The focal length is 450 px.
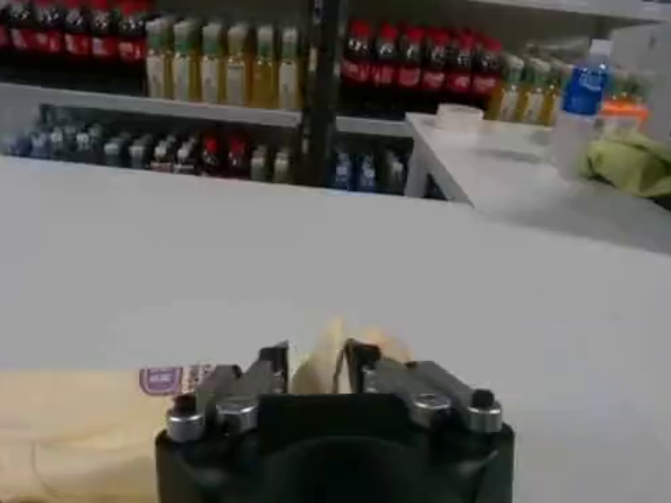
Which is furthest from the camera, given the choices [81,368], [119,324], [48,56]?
[48,56]

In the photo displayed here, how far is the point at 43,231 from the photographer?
40.3 cm

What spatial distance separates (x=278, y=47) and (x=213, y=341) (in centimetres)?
112.7

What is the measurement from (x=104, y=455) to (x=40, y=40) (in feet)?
4.406

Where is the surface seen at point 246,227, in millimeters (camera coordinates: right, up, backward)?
(-92, 24, -462)

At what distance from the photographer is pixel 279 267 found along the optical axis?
40.0 centimetres

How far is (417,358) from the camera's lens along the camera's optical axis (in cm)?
31.8

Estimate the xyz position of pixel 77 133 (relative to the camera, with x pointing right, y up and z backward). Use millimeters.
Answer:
(-778, 356, -1317)

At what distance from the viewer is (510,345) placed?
1.134ft

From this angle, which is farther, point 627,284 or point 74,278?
point 627,284

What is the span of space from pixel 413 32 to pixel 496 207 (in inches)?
34.37

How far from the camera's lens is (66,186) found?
496mm

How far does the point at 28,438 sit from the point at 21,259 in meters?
0.195

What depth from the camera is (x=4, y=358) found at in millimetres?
262

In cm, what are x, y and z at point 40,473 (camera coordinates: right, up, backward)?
(-13.9, -10.4, -20.1)

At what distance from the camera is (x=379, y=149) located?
1507mm

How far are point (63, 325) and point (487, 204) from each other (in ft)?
1.701

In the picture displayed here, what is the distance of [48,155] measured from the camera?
1.275 metres

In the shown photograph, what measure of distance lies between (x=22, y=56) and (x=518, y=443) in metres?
1.490

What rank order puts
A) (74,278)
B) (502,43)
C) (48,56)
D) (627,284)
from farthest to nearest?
(502,43), (48,56), (627,284), (74,278)

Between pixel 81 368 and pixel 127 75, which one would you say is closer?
pixel 81 368

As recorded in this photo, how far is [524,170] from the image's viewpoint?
0.792m

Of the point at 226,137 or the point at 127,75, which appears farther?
the point at 226,137
